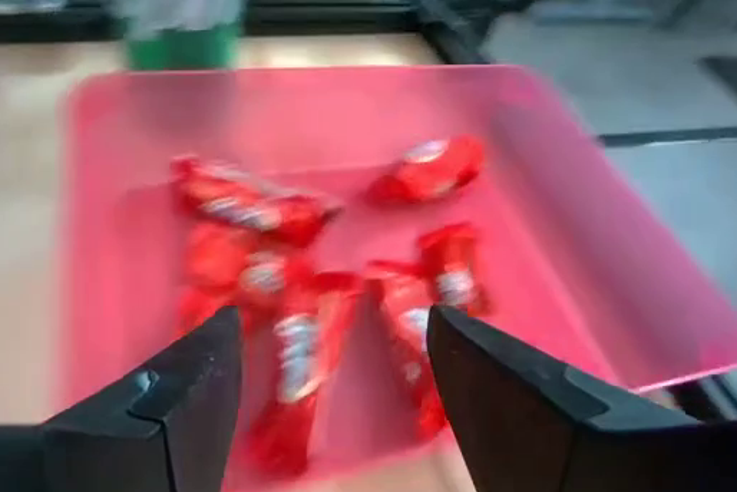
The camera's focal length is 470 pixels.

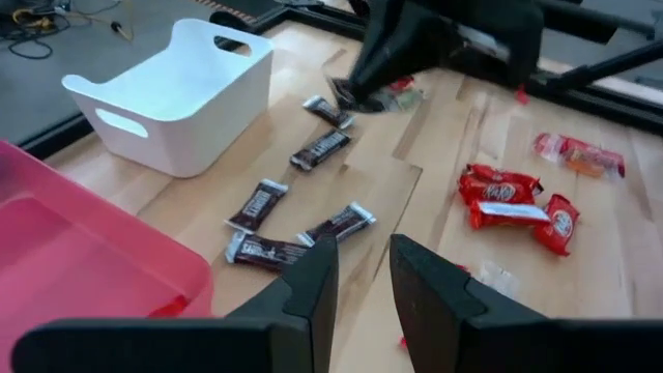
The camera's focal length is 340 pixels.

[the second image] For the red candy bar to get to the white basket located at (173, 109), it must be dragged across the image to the left.
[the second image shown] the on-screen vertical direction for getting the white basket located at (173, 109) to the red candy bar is down
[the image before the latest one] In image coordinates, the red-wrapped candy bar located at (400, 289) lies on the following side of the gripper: right.
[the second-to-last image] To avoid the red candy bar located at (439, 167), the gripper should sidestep left.
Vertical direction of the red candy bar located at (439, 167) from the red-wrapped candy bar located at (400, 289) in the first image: up
